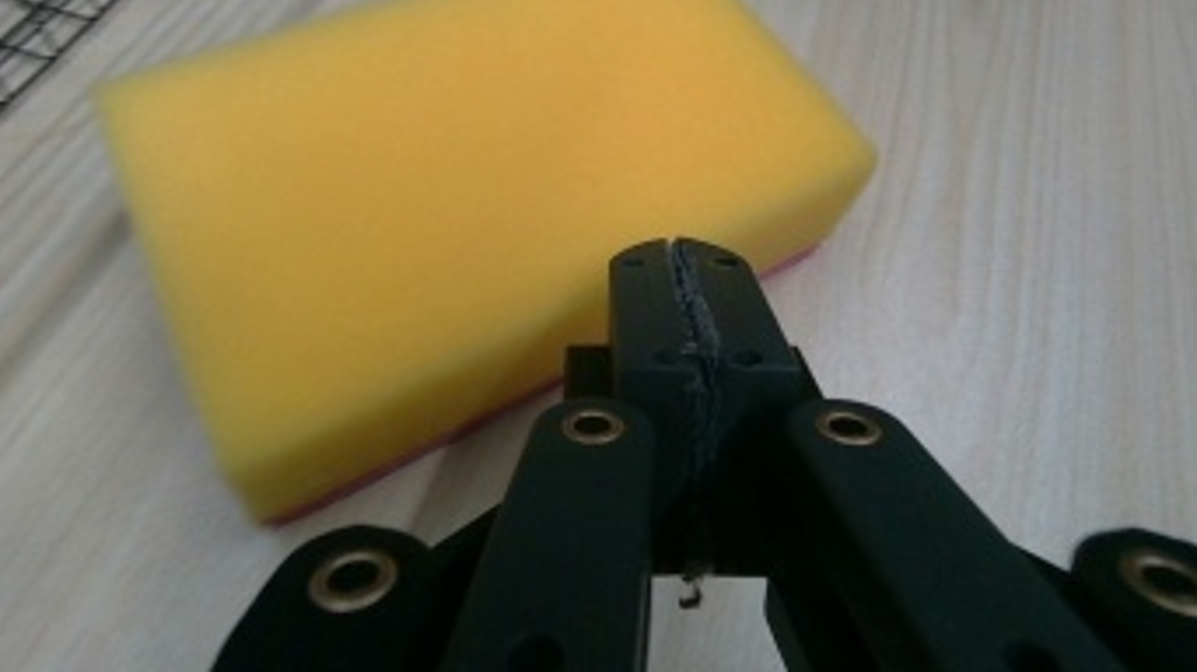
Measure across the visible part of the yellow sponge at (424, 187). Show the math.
Actual size ≈ 10.9 cm
Edge pixels: (168, 316), (753, 23)
Apparent size = sqrt((753 - 168)^2 + (316 - 23)^2) = 654 px
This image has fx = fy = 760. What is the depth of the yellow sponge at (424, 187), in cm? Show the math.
Distance = focal length * actual size / apparent size = 760 * 10.9 / 654 = 12.7 cm
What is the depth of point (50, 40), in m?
0.159
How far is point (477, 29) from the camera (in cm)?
13.3
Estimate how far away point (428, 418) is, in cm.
11.5
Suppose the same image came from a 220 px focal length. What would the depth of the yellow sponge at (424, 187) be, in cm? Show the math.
Distance = focal length * actual size / apparent size = 220 * 10.9 / 654 = 3.7 cm
